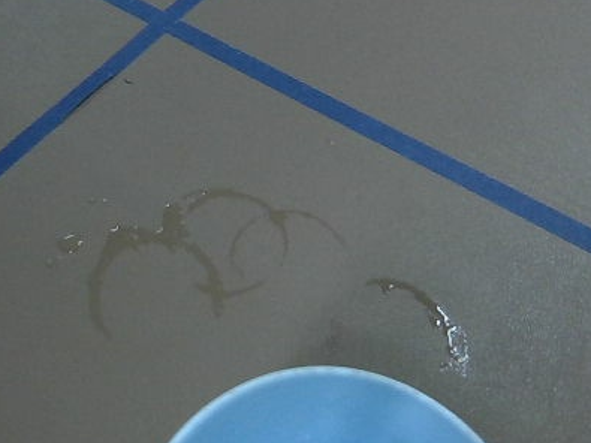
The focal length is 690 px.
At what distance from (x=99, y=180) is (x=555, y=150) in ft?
0.597

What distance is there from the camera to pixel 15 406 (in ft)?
0.731

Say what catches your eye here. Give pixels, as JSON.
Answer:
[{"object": "water", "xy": [454, 338]}]

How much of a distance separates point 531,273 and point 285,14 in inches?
6.38

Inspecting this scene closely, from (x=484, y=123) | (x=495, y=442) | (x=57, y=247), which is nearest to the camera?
(x=495, y=442)

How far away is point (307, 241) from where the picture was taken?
258 mm

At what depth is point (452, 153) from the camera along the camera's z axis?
0.923 ft

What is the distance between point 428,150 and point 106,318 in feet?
0.465

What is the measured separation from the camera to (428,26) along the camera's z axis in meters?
0.320

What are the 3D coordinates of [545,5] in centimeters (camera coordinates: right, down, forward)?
(11.4, -9.9, 32.7)

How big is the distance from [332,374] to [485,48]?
0.700ft

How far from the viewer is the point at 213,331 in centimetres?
23.9

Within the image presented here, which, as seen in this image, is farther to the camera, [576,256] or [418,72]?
[418,72]

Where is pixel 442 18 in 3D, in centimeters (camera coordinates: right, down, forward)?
(6.6, -9.2, 32.3)

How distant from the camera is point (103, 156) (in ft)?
0.916

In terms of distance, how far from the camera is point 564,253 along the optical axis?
0.843 ft

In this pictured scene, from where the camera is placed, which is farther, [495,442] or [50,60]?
[50,60]

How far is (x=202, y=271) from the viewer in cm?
25.1
